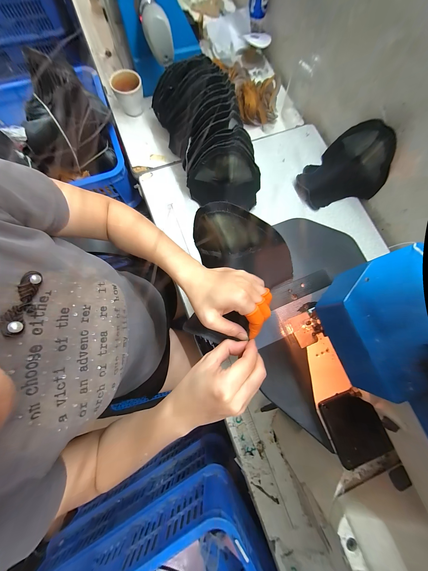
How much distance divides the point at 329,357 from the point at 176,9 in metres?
0.82

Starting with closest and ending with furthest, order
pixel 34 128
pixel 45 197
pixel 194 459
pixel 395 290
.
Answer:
pixel 395 290 < pixel 45 197 < pixel 34 128 < pixel 194 459

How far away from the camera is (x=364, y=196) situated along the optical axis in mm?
482

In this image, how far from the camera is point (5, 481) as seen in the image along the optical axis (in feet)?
0.54

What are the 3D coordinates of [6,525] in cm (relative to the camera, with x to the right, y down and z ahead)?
(-18.8, 21.8, 17.0)

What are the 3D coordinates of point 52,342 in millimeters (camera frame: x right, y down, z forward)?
(-172, 61, 200)

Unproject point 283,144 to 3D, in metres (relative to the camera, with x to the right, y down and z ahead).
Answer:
(0.194, -0.392, 0.522)

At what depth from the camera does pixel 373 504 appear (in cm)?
20.5

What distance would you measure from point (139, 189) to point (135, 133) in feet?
0.59

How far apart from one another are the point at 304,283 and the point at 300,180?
14.69 inches

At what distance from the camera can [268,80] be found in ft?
1.63

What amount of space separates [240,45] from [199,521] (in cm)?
123.6

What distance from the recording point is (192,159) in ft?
1.34

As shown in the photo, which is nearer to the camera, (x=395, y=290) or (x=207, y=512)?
(x=395, y=290)

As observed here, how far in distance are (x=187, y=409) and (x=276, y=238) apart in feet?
0.79

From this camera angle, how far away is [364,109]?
42.6 cm

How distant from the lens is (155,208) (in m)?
0.50

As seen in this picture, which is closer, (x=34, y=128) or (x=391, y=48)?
(x=391, y=48)

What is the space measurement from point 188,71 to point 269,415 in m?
0.73

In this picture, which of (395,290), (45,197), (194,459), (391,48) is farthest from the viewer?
(194,459)

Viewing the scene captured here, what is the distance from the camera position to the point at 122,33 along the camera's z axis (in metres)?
0.45

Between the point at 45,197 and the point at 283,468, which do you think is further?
the point at 283,468

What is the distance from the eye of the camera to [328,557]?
1.150ft
